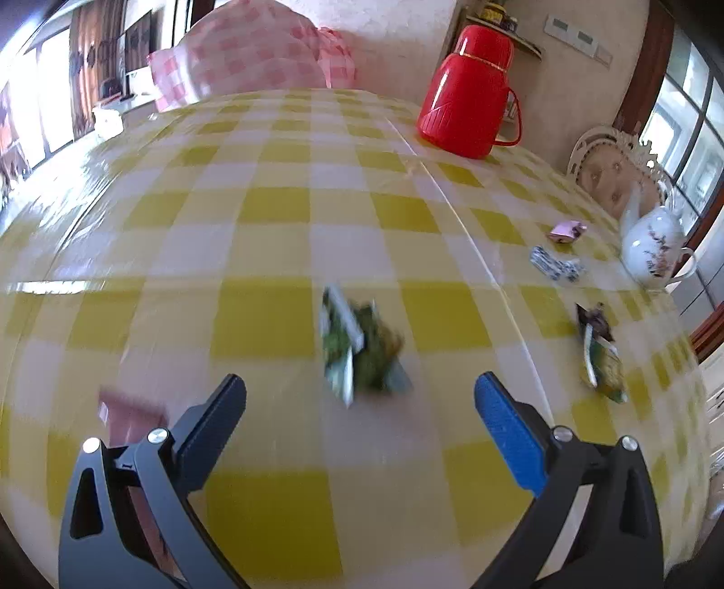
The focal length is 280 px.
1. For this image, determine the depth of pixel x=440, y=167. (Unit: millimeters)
330 mm
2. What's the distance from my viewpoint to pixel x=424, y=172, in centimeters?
30.8 cm
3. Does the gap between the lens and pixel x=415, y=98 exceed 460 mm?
yes
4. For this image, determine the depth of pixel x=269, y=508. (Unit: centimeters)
8.9 cm
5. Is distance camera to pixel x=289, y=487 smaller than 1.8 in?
no
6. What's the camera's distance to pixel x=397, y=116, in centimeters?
47.3 cm
